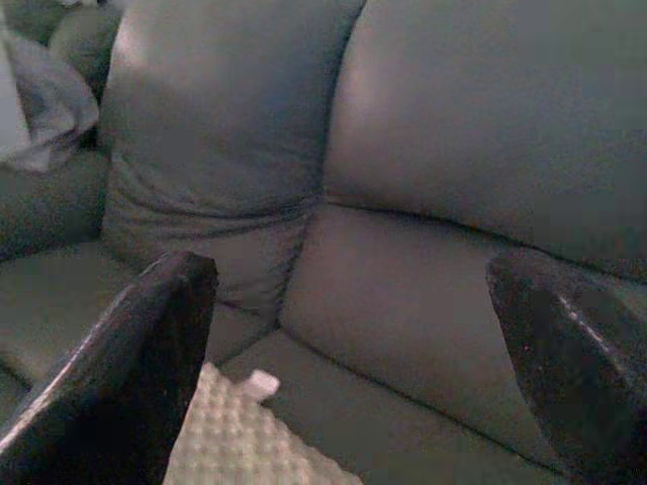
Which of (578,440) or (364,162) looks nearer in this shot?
(578,440)

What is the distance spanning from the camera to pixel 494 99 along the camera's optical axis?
51.4 centimetres

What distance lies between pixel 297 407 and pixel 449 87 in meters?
0.48

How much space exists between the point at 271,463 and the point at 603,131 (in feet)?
1.68

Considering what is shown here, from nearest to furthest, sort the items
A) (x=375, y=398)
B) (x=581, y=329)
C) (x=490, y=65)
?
1. (x=581, y=329)
2. (x=490, y=65)
3. (x=375, y=398)

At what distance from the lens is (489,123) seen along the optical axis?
0.52 m

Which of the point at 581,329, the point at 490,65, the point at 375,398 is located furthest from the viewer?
the point at 375,398

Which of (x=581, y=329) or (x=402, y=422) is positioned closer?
(x=581, y=329)

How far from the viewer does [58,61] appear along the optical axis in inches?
39.11

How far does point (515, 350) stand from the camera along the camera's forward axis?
9.0cm

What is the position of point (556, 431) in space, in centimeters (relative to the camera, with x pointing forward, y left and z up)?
(7.6, -4.2, -3.5)

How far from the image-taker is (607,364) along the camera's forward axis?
6.2cm

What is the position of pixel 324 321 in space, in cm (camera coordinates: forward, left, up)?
(67.7, 0.3, -13.5)

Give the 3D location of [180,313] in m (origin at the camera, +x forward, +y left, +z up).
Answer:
(0.078, 0.027, -0.014)

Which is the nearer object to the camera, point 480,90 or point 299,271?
point 480,90

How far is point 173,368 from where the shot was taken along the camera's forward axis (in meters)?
0.07

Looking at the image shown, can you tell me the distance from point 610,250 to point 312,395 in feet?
1.43

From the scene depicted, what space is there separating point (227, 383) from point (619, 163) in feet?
1.76

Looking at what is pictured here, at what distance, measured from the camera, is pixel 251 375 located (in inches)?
24.69

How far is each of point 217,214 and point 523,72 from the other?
1.739 ft

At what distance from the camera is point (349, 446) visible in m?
0.53

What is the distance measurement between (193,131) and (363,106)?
310mm

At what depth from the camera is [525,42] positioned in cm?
49.3
